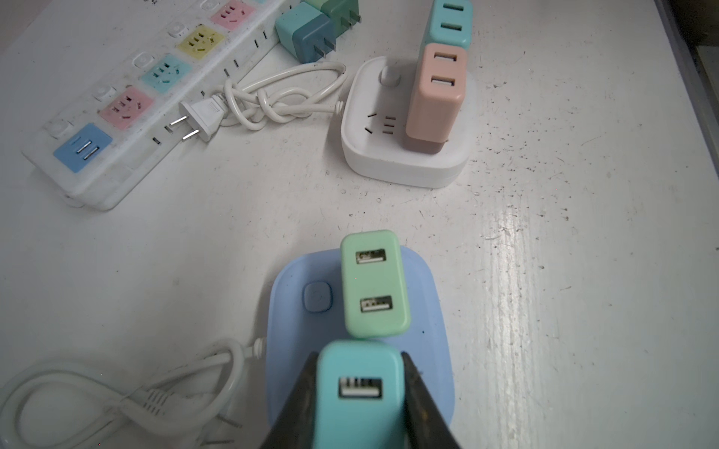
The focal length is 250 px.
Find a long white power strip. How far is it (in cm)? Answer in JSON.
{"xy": [108, 137], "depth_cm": 19.6}
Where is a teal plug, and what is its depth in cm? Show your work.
Position in the image: (448, 30)
Endpoints: (426, 27), (472, 27)
Apparent span = 472 - 426 = 46 px
Physical span ≈ 2.8 cm
Distance from the camera = focal length · physical span / apparent span = 250 · 2.8 / 46 = 15.2 cm
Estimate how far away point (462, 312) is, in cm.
16.7
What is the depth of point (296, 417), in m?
0.065
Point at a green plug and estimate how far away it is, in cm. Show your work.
Position in the image: (378, 315)
Endpoints: (342, 288), (405, 280)
Apparent span = √((405 - 342)² + (288 - 280)²) = 64 px
Physical span ≈ 2.5 cm
Distance from the camera = focal length · physical span / apparent span = 250 · 2.5 / 64 = 9.8 cm
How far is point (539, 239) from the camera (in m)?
0.181
